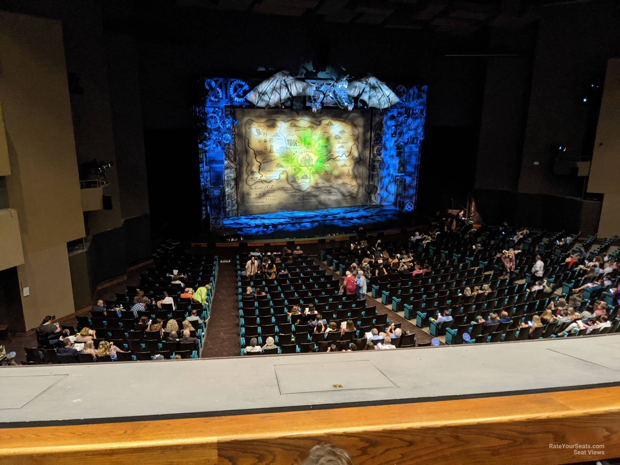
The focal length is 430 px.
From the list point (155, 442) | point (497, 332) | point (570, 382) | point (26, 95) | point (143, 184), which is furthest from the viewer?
point (143, 184)

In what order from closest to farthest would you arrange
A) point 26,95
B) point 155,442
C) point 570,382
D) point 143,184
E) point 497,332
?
point 155,442
point 570,382
point 497,332
point 26,95
point 143,184

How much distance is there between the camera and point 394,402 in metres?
1.29

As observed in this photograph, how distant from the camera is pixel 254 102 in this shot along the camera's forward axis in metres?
17.8

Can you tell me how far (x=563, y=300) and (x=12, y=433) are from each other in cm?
1046

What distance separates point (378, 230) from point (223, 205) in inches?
274

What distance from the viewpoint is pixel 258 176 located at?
1966 centimetres

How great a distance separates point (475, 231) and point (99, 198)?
15.4m

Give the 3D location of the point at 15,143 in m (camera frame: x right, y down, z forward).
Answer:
(-6.71, -2.03, 9.72)

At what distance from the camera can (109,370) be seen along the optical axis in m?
1.59

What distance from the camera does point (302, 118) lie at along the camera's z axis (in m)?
19.8

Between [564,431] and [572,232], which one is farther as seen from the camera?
[572,232]

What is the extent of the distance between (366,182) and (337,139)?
2704 millimetres

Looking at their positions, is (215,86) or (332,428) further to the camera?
(215,86)

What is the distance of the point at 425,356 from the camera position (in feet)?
5.81

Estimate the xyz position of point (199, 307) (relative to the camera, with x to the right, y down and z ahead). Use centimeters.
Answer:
(-256, 175, 990)

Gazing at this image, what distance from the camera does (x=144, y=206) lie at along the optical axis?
56.0ft

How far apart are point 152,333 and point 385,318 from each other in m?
4.70

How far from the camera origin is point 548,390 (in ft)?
4.53

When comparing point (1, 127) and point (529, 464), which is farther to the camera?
point (1, 127)

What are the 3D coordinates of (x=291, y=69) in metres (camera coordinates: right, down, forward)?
(-0.81, -7.16, 18.70)

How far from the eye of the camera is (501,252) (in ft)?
47.6

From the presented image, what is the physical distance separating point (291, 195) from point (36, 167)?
38.6 ft
